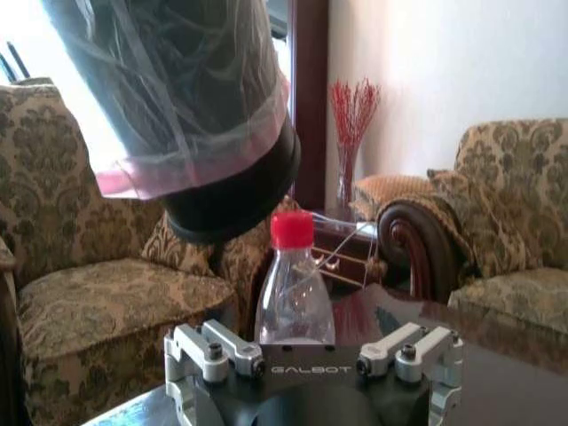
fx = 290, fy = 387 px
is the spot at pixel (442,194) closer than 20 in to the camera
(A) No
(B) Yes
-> A
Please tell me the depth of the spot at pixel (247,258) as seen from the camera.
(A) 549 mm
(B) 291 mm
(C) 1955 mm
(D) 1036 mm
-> D
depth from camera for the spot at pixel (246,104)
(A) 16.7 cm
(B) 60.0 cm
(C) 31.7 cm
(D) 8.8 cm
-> C
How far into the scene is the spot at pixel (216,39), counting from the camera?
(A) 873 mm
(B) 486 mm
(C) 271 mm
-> C
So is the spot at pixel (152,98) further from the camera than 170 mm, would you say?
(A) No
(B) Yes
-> B
